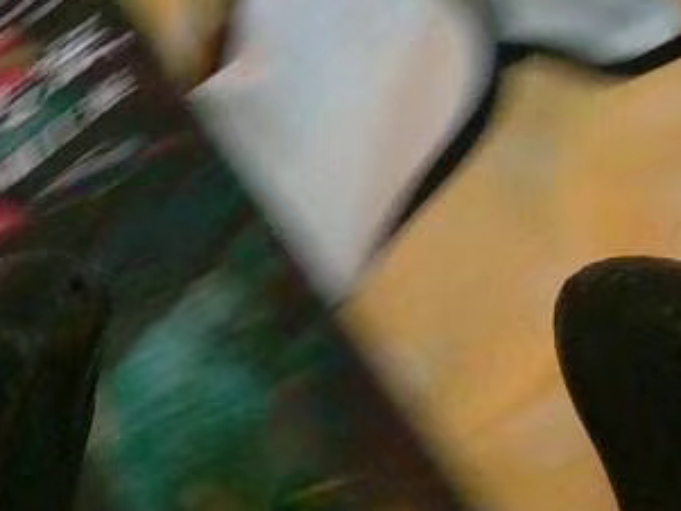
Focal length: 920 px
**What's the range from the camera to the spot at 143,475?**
132 mm

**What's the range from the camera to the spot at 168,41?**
172 mm

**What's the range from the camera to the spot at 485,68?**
160 mm

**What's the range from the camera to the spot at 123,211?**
153 mm

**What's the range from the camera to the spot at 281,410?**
131 mm

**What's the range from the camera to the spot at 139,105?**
165 mm

